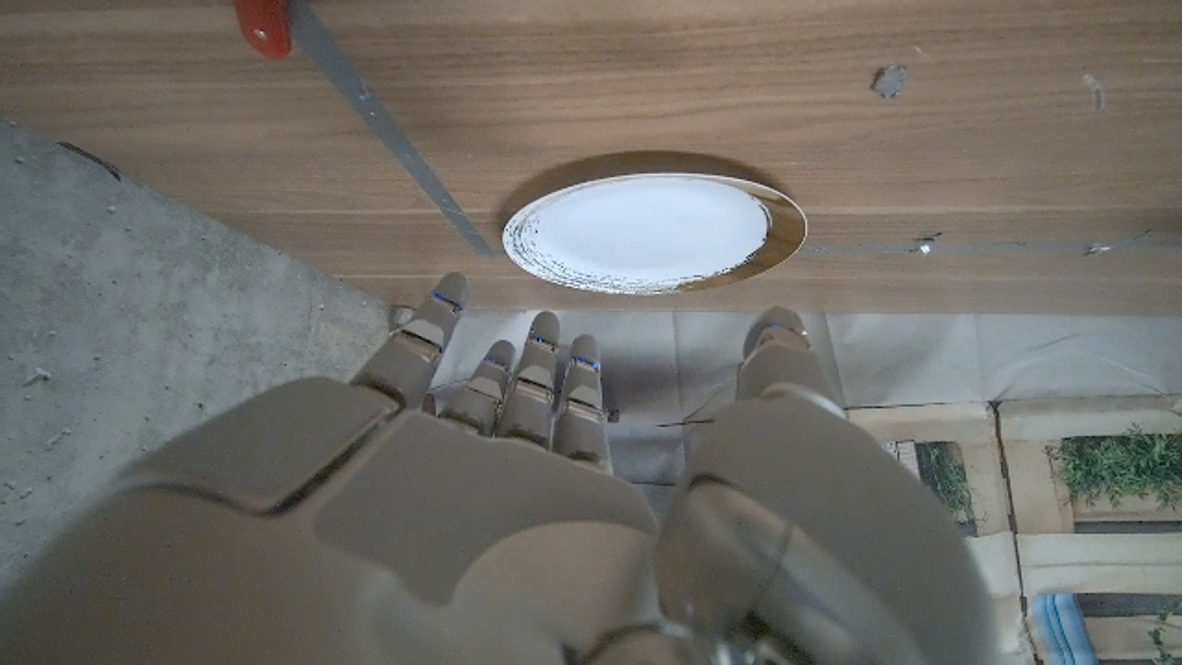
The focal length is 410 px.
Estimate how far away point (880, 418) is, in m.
0.621
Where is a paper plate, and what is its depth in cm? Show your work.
Position in the image: (651, 233)
Edges: (505, 234), (804, 234)
Size in the image = 804 - 505 = 299 px
True size ≈ 25.0 cm
Depth = focal length · true size / size in the image = 410 · 25.0 / 299 = 34.3 cm
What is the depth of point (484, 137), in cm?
25.3
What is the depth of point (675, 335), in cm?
69.4
